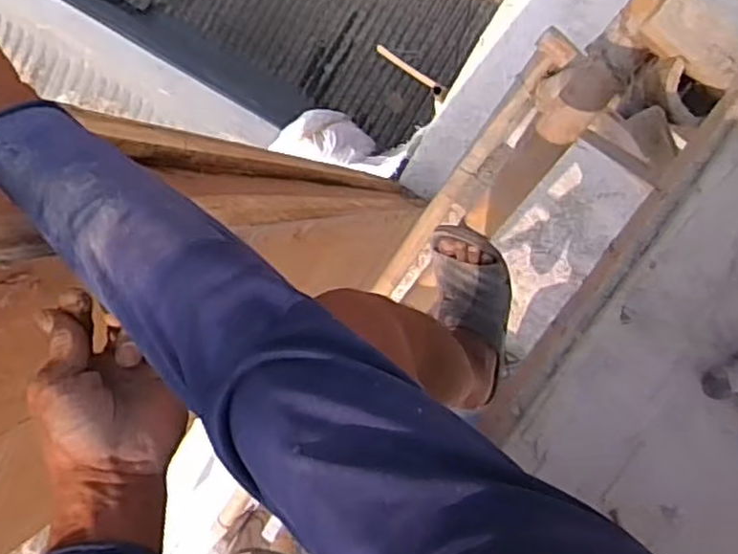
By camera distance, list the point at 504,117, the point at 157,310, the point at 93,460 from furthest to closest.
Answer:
the point at 504,117, the point at 93,460, the point at 157,310

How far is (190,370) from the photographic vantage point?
0.351 metres

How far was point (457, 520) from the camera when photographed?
0.857 ft

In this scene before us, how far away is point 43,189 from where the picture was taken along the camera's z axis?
0.422 metres

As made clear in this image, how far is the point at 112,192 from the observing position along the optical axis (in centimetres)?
39.7

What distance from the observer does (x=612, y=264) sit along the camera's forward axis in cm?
51.7

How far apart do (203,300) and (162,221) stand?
0.056 m

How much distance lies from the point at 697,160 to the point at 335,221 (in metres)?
0.789

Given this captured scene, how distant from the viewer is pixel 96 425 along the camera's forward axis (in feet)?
1.392

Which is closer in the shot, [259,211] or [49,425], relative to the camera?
[49,425]

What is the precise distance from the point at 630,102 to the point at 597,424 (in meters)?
0.270

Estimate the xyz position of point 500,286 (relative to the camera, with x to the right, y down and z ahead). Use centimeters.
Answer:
(18.0, 1.3, 95.4)

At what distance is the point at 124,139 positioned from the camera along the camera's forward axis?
2.961 feet

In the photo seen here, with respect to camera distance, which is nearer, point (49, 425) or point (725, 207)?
point (49, 425)

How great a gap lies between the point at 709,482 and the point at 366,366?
1.048ft

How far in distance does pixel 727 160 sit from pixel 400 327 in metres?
0.280

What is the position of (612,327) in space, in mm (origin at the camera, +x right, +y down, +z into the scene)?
(175, 36, 497)

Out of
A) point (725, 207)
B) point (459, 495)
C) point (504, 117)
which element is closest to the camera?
point (459, 495)

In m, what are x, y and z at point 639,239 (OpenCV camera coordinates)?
(0.196, -0.027, 0.501)

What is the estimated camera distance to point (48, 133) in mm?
435

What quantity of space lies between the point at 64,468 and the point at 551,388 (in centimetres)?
32.2

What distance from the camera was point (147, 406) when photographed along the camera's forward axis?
460mm
